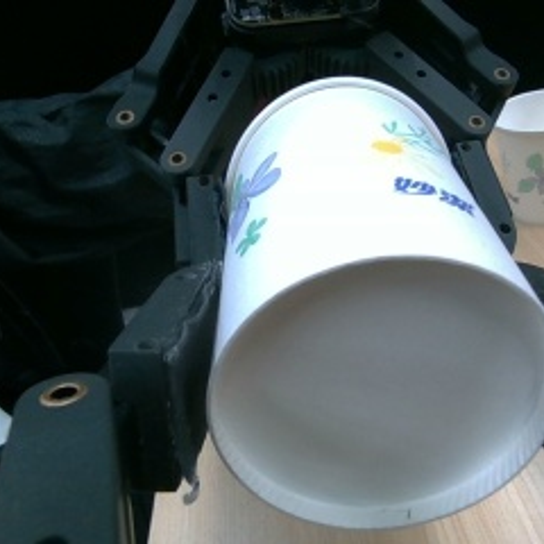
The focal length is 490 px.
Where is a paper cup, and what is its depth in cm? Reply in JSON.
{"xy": [386, 386], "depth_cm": 7.2}
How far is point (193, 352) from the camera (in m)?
0.075
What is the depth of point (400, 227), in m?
0.067
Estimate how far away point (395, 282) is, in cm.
6.5
